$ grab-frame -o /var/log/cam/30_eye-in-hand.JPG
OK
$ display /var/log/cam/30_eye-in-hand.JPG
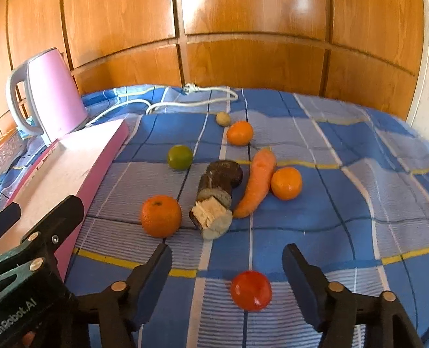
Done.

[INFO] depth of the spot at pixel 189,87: 50.3 cm
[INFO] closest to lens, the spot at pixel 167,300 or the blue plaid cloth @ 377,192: the spot at pixel 167,300
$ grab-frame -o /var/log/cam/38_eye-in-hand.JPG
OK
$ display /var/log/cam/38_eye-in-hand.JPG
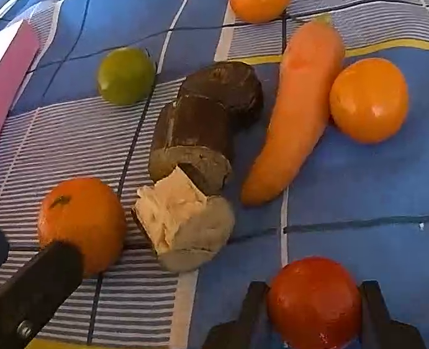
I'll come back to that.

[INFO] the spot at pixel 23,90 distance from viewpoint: 27.7 cm
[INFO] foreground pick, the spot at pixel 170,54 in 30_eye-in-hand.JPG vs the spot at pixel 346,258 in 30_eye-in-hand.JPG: the spot at pixel 346,258 in 30_eye-in-hand.JPG
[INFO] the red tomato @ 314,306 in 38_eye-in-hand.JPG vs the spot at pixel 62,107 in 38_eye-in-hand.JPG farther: the spot at pixel 62,107 in 38_eye-in-hand.JPG
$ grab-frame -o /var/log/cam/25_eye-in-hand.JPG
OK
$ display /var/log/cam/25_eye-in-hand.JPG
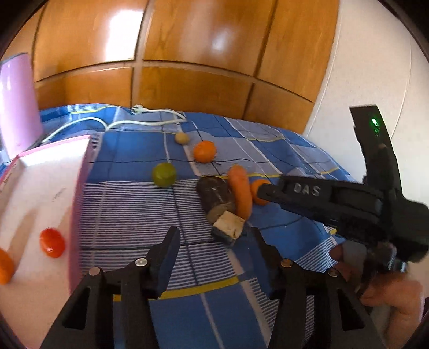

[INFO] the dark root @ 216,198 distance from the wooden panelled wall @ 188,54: 44.4 cm
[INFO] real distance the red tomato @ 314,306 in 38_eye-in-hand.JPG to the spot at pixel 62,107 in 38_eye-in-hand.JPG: 20.9 cm
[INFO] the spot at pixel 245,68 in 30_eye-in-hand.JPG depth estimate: 47.4 cm
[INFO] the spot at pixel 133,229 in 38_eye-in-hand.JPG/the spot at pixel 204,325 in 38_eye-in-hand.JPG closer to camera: the spot at pixel 204,325 in 38_eye-in-hand.JPG
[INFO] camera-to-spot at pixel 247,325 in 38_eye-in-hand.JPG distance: 9.4 cm
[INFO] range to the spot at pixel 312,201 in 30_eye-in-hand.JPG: 19.9 cm
